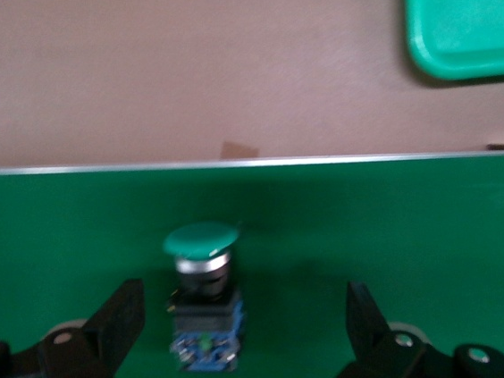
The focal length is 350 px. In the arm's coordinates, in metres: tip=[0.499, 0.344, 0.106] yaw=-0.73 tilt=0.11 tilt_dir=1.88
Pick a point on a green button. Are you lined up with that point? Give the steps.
Green button: at (198, 241)
Where the gripper would land: (258, 262)
Error right in the picture: about -0.032 m
Error up in the picture: about 0.016 m
Picture right, in the arm's axes = (cos(yaw), sin(yaw)) = (cos(-0.73), sin(-0.73)) = (0.745, -0.667)
Picture up, in the arm's axes = (-sin(yaw), cos(yaw)) = (0.667, 0.745)
Move = error right * picture right + error up * picture up = -0.032 * (0.745, -0.667) + 0.016 * (0.667, 0.745) = (-0.013, 0.033) m
New position = tip + move = (0.499, 0.344) + (-0.013, 0.033) = (0.486, 0.377) m
Length of the move = sqrt((-0.013)^2 + 0.033^2) = 0.035 m
Lined up (within 0.02 m)? 0.035 >= 0.02, so no
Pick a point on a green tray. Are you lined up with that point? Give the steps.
Green tray: at (480, 9)
Where the gripper would land: (258, 262)
Error right in the picture: about 0.154 m
Error up in the picture: about 0.166 m
Picture right, in the arm's axes = (cos(yaw), sin(yaw)) = (cos(-0.73), sin(-0.73)) = (0.745, -0.667)
Picture up, in the arm's axes = (-sin(yaw), cos(yaw)) = (0.667, 0.745)
Move = error right * picture right + error up * picture up = 0.154 * (0.745, -0.667) + 0.166 * (0.667, 0.745) = (0.225, 0.021) m
New position = tip + move = (0.499, 0.344) + (0.225, 0.021) = (0.724, 0.365) m
Length of the move = sqrt(0.225^2 + 0.021^2) = 0.226 m
Lined up (within 0.02 m)? 0.226 >= 0.02, so no
